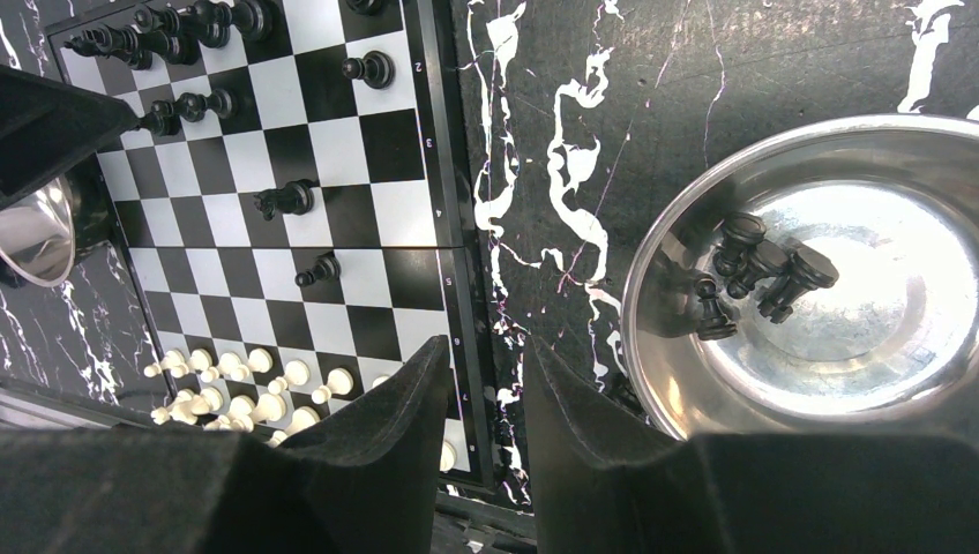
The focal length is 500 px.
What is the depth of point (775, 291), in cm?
19.0
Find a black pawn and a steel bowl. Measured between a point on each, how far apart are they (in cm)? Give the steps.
Black pawn: at (742, 227), depth ≈ 18.8 cm
Steel bowl: at (858, 185), depth ≈ 17.4 cm
Gap across the image ≈ 3.7 cm
Depth gap = 18.8 - 17.4 = 1.4 cm
Distance = √(gap across the image² + depth gap²) = √(3.7² + 1.4²) = 4.0 cm
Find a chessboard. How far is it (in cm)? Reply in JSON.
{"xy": [328, 132], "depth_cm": 24.3}
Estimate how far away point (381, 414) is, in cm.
8.5
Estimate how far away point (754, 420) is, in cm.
20.6
